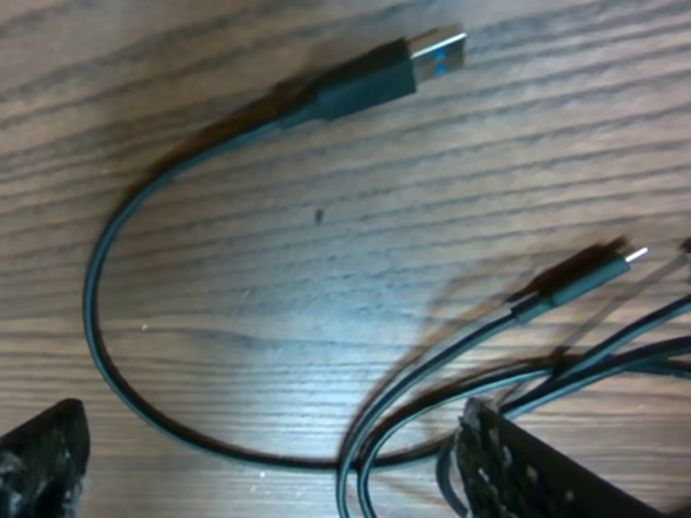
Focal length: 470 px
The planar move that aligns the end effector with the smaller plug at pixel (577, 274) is 3.7 in right and 0.2 in up.
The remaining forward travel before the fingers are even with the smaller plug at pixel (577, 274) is 2.3 in.
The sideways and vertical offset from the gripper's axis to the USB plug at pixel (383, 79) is 1.1 in right and 2.4 in up.
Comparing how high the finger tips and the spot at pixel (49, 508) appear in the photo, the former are higher.
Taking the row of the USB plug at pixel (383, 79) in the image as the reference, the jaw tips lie below it.
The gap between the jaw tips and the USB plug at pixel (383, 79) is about 3.4 in.
